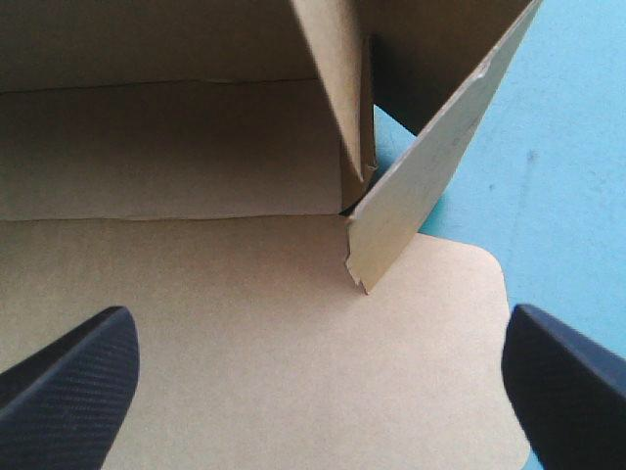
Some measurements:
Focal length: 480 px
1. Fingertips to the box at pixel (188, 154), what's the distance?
0.248 m
